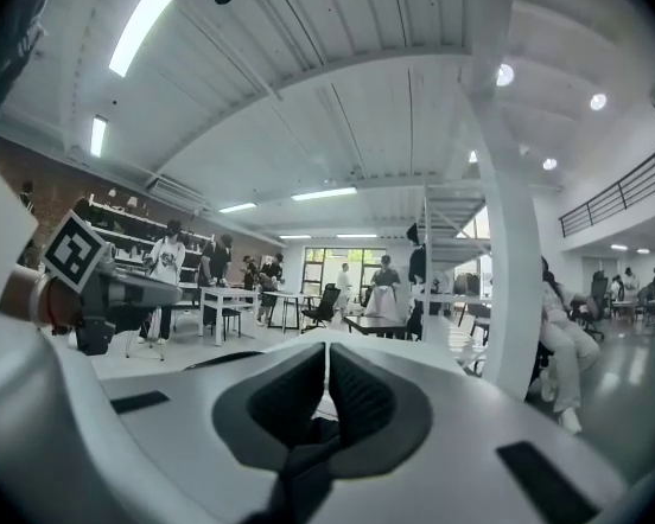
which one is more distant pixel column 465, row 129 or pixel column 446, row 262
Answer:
pixel column 446, row 262
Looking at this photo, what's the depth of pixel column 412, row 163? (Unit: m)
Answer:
2.30 meters
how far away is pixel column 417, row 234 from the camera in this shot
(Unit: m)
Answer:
1.83 meters
